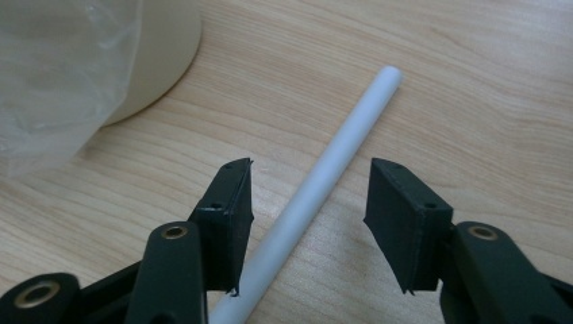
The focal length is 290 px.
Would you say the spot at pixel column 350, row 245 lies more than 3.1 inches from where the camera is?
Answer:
yes
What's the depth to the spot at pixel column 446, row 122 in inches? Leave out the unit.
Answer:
5.8
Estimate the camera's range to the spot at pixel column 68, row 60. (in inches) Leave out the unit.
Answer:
4.2
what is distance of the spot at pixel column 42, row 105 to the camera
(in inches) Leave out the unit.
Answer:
4.4
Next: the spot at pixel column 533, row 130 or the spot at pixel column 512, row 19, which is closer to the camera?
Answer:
spot at pixel column 533, row 130
